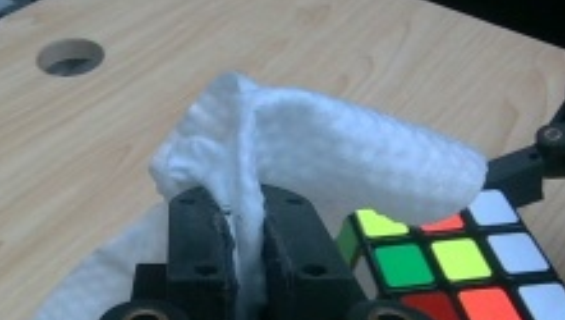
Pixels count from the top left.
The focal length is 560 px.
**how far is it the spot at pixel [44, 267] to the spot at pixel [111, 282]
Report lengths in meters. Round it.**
0.17 metres.

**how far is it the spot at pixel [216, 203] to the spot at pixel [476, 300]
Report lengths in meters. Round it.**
0.10 metres.

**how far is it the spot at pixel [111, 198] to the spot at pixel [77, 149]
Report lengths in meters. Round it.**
0.05 metres.

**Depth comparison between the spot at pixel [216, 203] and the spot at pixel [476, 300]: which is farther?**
The spot at pixel [476, 300].

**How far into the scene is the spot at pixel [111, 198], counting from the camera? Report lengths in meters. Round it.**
0.30 metres.

